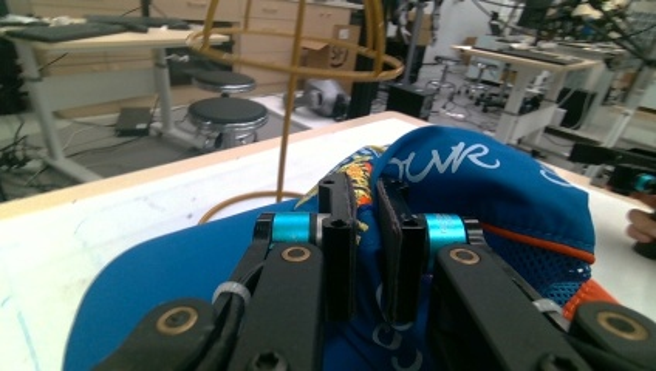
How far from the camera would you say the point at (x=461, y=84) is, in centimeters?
Somewhere near 449.9 centimeters.
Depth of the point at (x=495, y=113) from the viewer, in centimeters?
357.9 centimeters from the camera.
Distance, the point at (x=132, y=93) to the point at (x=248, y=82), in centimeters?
Estimated: 63.1 centimeters.
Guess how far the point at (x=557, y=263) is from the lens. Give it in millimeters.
I'd estimate 95 millimeters.
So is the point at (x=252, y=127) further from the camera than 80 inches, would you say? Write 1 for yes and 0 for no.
0
